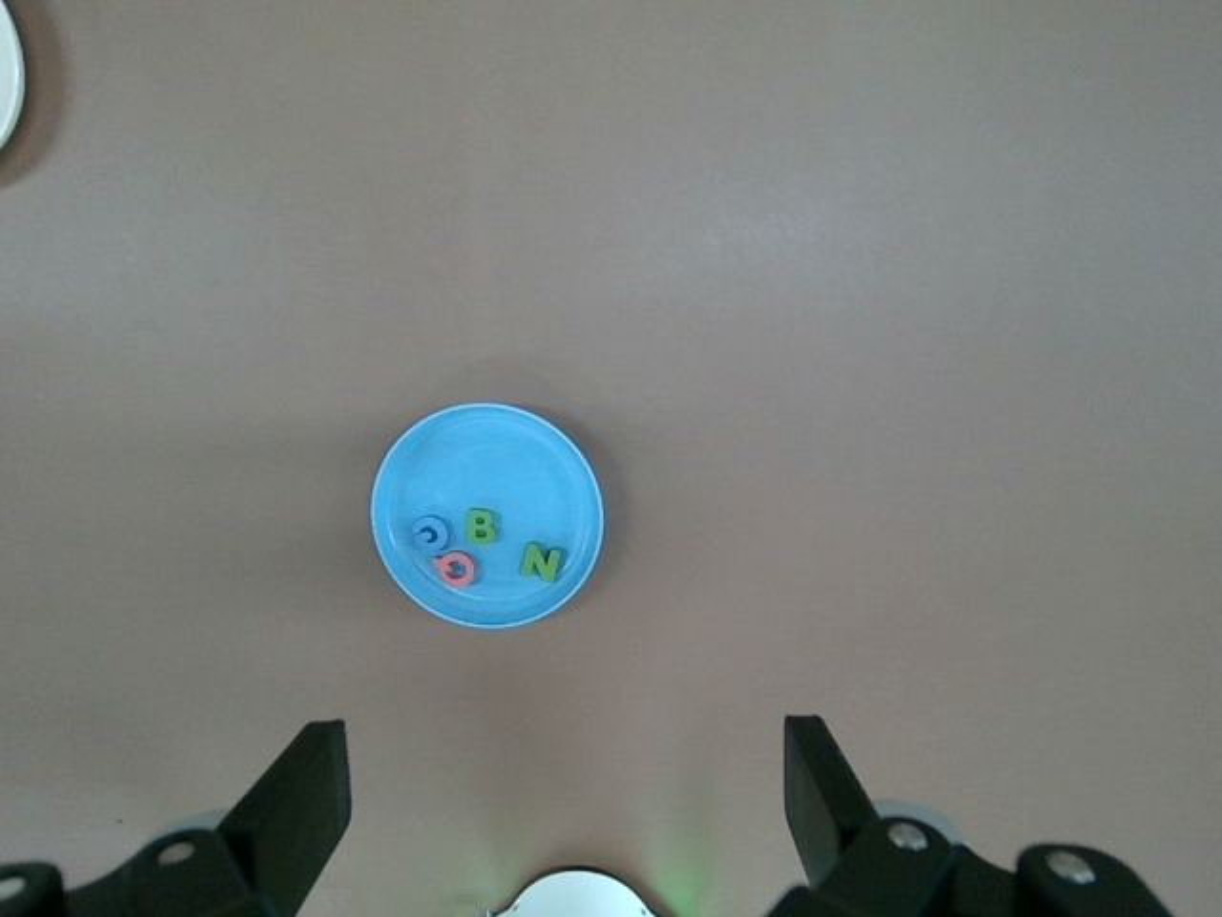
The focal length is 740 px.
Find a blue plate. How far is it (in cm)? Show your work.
Location: (485, 511)
Opposite edges: (373, 515), (602, 515)
Apparent size = 602 - 373 = 229 px
Actual size ~ 19.6 cm
Distance from the camera = focal length * actual size / apparent size = 740 * 19.6 / 229 = 63.3 cm
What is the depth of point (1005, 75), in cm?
56.8
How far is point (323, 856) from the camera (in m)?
0.13
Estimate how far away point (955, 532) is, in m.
0.64
